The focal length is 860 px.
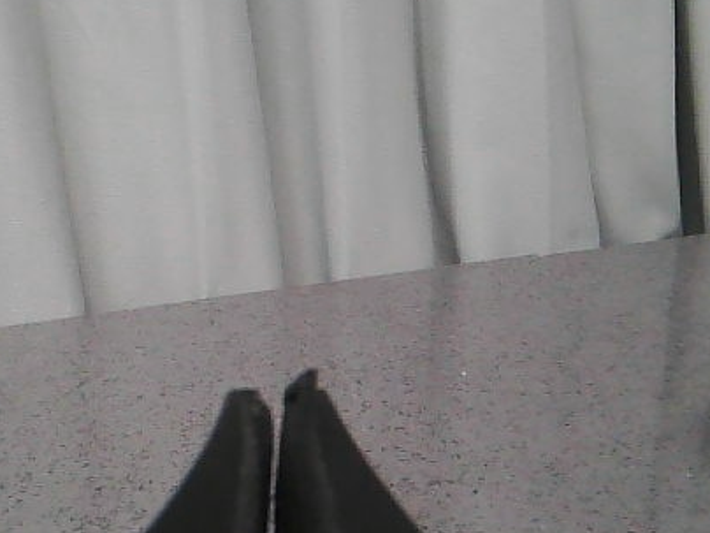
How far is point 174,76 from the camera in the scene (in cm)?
62.0

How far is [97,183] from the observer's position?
25.65 inches

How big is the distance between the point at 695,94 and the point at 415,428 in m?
0.491

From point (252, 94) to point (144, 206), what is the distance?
0.121m

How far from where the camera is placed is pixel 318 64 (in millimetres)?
660

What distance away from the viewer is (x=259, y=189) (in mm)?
667

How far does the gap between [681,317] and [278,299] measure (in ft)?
0.931

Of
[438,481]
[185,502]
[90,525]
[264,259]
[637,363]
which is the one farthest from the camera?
[264,259]

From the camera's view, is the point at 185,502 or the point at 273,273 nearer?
the point at 185,502

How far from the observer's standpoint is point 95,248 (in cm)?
66.4

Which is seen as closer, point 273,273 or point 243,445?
point 243,445

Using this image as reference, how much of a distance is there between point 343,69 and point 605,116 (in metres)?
0.274

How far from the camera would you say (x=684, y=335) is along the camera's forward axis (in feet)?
1.945

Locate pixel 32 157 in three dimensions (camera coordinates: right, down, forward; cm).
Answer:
(-23.1, -7.8, 60.3)

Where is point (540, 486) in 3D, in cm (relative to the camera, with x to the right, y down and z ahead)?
(8.6, 10.2, 42.8)

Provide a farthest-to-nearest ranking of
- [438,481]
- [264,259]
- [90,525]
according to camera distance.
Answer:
1. [264,259]
2. [438,481]
3. [90,525]

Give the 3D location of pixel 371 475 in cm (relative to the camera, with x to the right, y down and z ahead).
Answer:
(0.2, 2.2, 9.2)

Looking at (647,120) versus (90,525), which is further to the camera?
(647,120)

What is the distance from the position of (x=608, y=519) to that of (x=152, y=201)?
40.2 cm

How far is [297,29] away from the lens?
2.168ft

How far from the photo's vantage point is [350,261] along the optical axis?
711 millimetres

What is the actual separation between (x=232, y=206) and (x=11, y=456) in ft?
0.870

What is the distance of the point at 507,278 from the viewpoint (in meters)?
0.702
